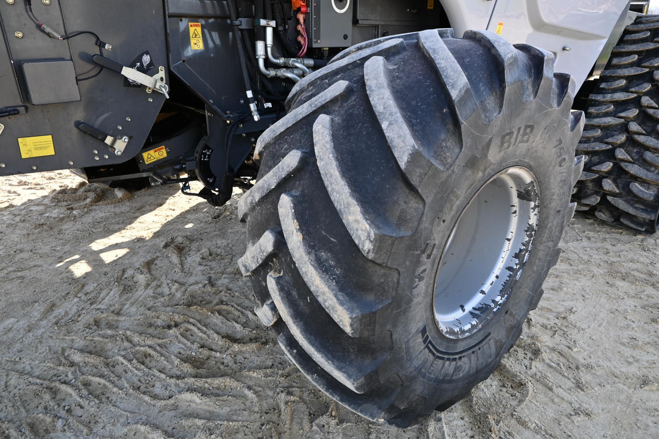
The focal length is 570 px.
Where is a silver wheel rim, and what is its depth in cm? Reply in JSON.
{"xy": [486, 252], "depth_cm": 242.5}
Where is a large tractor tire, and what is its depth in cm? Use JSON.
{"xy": [410, 217], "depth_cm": 169.6}
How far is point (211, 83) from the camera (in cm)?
281.4
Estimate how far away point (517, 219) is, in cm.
232.9
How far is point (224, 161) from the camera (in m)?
3.107
